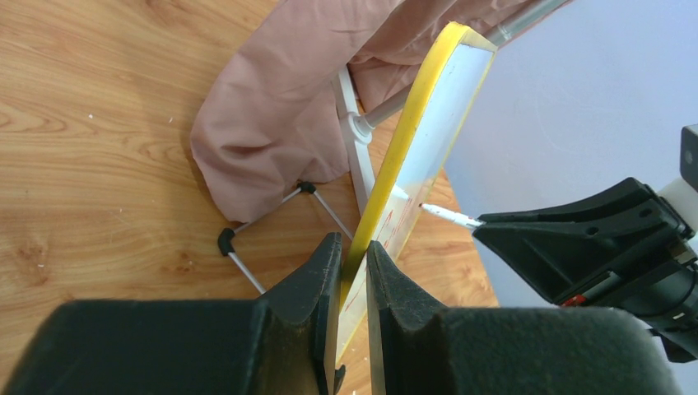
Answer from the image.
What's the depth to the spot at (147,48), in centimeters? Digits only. 33.1
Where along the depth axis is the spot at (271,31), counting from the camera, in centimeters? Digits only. 26.7
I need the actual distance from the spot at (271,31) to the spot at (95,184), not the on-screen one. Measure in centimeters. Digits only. 16.9
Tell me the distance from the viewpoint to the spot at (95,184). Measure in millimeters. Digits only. 250
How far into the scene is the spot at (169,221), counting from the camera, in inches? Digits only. 11.1
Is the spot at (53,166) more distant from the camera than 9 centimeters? Yes.
